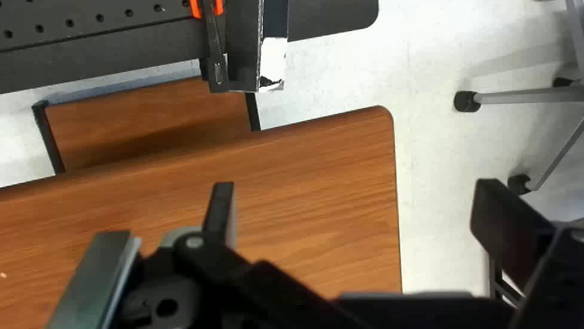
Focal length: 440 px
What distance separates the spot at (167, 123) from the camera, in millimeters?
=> About 1081 mm.
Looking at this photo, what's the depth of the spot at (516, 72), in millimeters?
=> That's 1352 mm.
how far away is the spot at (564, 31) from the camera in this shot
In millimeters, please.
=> It's roughly 1341 mm from the lens.
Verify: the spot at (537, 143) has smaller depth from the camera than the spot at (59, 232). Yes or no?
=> no
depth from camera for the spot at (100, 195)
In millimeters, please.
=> 406 mm, roughly.
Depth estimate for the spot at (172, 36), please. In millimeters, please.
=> Maybe 399 mm.
